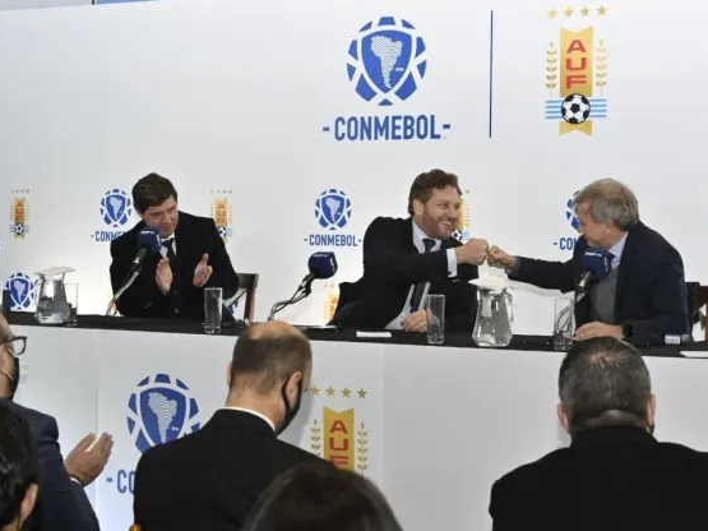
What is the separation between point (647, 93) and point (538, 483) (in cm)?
422

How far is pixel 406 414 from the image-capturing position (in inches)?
129

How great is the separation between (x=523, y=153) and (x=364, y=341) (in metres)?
2.88

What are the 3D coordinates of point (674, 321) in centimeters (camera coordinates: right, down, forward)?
(97, 17, 334)

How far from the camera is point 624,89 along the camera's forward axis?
19.1 ft

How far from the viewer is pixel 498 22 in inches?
238

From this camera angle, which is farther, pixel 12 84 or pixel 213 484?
pixel 12 84

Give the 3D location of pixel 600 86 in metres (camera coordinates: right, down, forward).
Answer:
(1.31, -0.96, 5.89)

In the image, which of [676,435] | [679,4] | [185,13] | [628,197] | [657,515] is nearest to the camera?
[657,515]

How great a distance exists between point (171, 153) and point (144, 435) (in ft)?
11.3

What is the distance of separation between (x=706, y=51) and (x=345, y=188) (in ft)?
6.85

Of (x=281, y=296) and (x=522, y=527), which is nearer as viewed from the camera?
(x=522, y=527)

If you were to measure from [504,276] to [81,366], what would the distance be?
3048 mm

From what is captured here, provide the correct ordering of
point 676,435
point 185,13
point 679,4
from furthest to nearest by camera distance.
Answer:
point 185,13 → point 679,4 → point 676,435

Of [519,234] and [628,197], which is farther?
[519,234]

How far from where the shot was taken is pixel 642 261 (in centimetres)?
346

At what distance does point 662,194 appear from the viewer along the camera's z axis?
5741 mm

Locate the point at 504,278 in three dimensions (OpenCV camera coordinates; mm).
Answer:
(851, 76, 6225)

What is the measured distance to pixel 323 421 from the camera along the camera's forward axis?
339 cm

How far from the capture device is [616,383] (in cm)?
215

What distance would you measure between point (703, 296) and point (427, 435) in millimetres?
2697

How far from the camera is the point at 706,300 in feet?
18.0

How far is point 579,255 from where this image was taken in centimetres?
376
